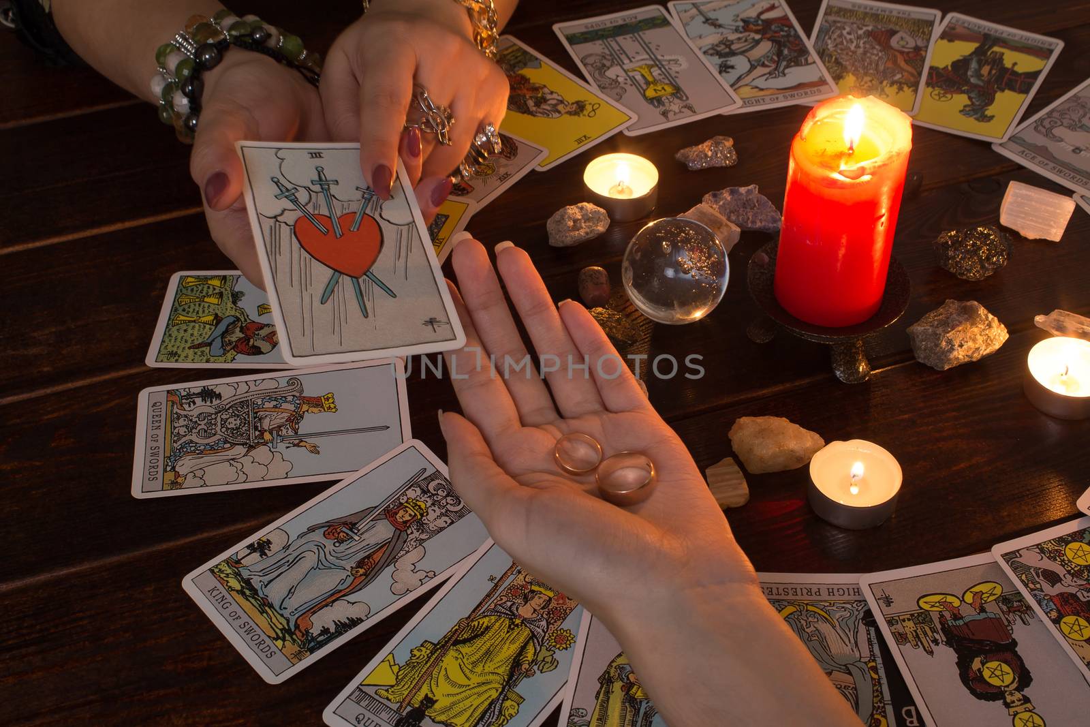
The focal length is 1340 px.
the crystal ball how wide
[metres] Answer in a sentence.
Answer: From the image, the width of the crystal ball is estimated at 0.048 metres.
Would the beaded bracelet at (208, 56) make it through a 0.17 metres-wide passage?
Answer: yes
will need to grip the red pillar candle at (841, 209), how wide is it
[metres] Answer in a sentence.
Answer: Measured across, the red pillar candle at (841, 209) comes to 0.046 metres.
Give an estimate of the overall length of the red pillar candle at (841, 209). [metres] Answer in a sentence.
Answer: A ruler laid along the red pillar candle at (841, 209) would read about 0.093 metres.
Which is nearest the camera out of the red pillar candle at (841, 209) and the beaded bracelet at (208, 56)? Answer in a sentence.
Answer: Comparing how far the red pillar candle at (841, 209) and the beaded bracelet at (208, 56) are from the camera, the nearer is the red pillar candle.
